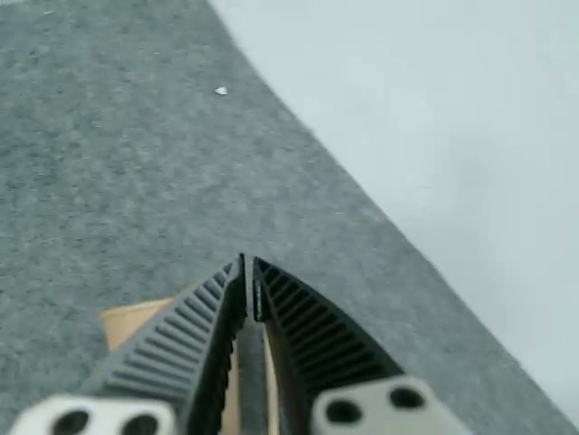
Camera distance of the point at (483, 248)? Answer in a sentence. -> The range from the camera to the point at (483, 248) is 38.7 centimetres.
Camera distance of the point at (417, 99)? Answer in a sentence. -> The range from the camera to the point at (417, 99) is 36.7 centimetres.
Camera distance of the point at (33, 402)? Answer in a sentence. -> The range from the camera to the point at (33, 402) is 21.5 centimetres.
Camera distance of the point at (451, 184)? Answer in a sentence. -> The range from the camera to the point at (451, 184) is 38.9 centimetres.
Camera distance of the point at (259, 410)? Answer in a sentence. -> The range from the camera to the point at (259, 410) is 25.3 centimetres.
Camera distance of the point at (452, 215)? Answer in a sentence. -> The range from the camera to the point at (452, 215) is 39.0 centimetres.
